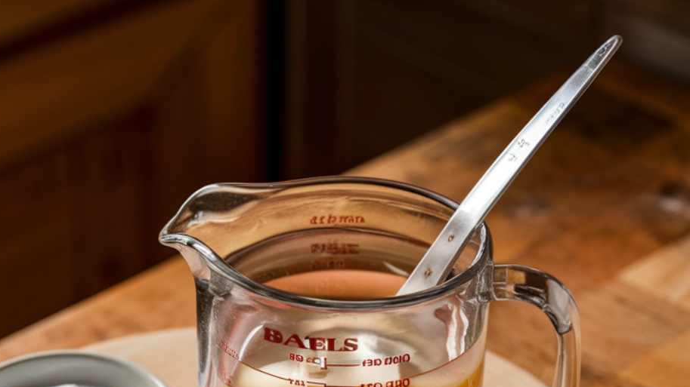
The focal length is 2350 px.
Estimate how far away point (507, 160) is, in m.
0.777
